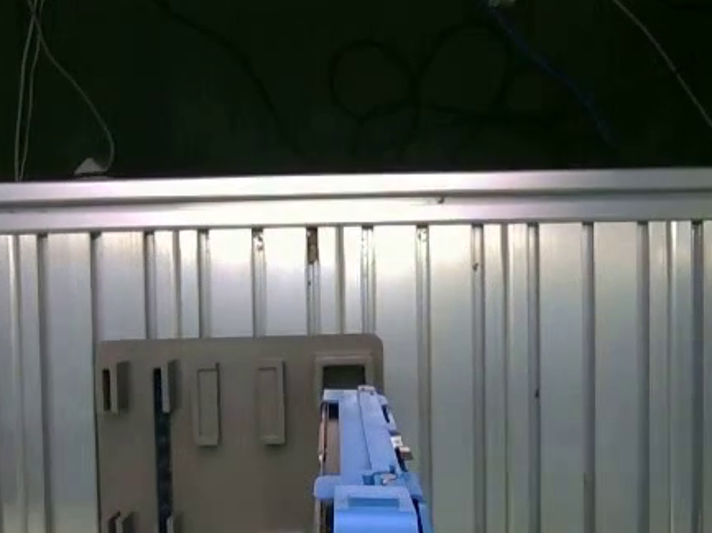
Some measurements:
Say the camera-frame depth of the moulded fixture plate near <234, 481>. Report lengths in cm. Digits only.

45.8

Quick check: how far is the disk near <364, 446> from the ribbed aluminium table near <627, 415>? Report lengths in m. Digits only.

0.354

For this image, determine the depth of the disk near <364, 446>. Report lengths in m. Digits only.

0.187

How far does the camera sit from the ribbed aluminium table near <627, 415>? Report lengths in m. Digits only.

0.476

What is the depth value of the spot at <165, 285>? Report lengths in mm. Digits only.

473

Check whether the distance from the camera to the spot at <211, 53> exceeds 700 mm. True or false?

True.

